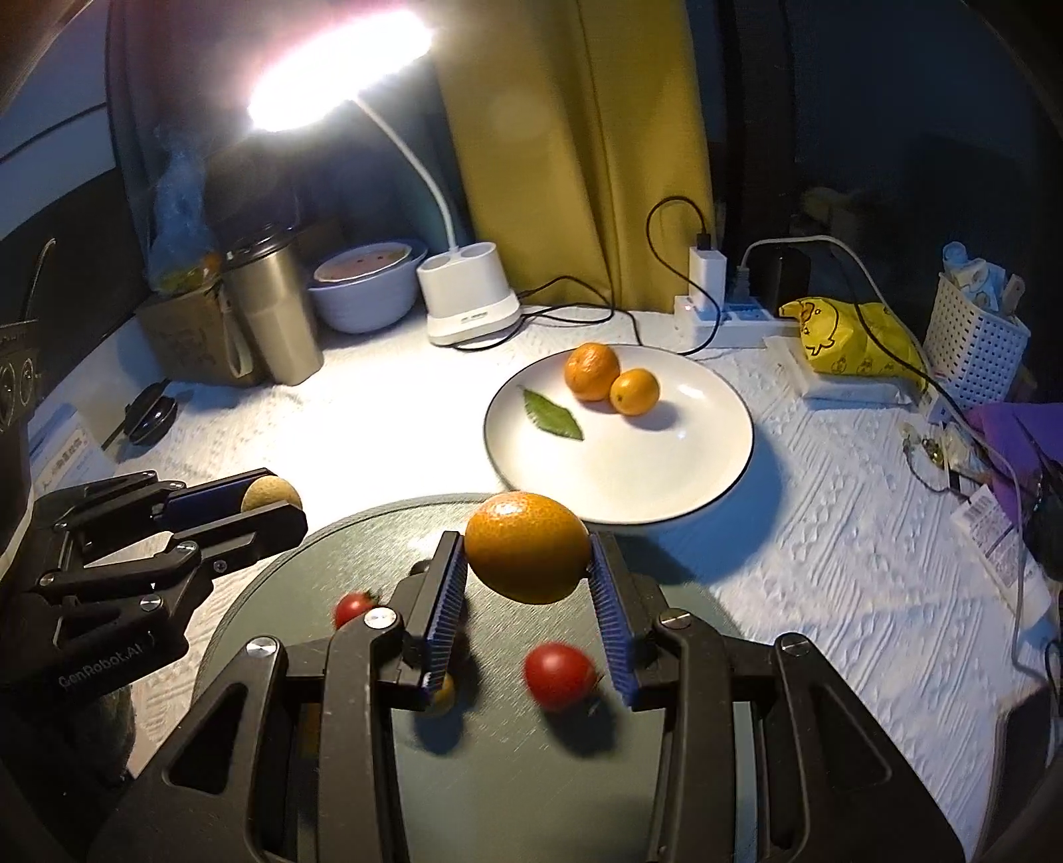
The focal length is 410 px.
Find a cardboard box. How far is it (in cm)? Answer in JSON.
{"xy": [193, 332], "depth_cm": 35.6}
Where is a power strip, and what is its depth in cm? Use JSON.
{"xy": [730, 316], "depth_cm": 35.3}
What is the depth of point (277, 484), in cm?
13.7
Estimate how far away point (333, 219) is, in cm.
46.6
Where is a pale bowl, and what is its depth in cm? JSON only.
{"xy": [366, 279], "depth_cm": 37.7}
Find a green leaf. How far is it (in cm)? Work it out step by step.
Pixel: (553, 412)
Edge pixels: (523, 402), (583, 436)
Size in pixels = √((583 − 523)² + (436 − 402)²) = 69 px
Real size ≈ 5.2 cm
Depth = focal length × real size ÷ size in pixels = 410 × 5.2 ÷ 69 = 30.9 cm
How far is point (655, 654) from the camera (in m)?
0.070
